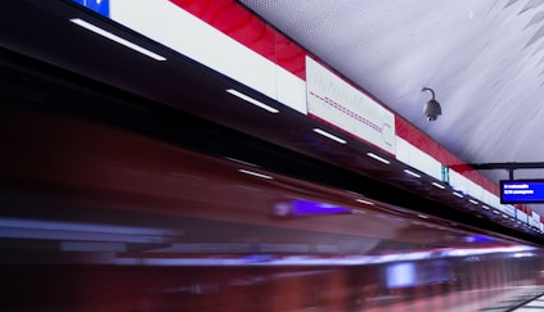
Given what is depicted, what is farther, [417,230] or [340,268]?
[417,230]

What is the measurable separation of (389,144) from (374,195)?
2.94 metres

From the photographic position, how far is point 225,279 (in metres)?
9.69

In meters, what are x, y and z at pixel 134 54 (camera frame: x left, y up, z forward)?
(1.06, 0.79, 7.17)

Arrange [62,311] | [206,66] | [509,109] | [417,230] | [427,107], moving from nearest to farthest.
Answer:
1. [62,311]
2. [206,66]
3. [427,107]
4. [417,230]
5. [509,109]

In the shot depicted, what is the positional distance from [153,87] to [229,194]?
2.16 meters

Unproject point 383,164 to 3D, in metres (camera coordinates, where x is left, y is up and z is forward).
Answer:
(-1.99, -0.16, 16.19)

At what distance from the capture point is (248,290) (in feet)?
33.7

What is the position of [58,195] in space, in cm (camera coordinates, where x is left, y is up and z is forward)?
(152, -28, 678)

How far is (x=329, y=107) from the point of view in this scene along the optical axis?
12183 millimetres

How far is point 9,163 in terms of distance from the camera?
624cm

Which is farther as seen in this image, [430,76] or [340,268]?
[430,76]

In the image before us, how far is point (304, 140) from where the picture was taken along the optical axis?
1247 cm

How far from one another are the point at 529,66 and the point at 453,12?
33.2 ft

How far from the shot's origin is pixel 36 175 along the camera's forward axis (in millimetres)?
6542

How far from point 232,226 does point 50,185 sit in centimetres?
354

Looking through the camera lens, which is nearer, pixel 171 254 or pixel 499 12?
pixel 171 254

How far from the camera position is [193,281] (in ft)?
29.3

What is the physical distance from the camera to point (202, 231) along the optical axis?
30.2 feet

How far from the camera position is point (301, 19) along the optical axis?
1134 centimetres

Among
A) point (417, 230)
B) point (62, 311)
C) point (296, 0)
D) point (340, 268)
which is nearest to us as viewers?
point (62, 311)

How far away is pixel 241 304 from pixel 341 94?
3981 millimetres

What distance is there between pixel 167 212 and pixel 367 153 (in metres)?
6.49
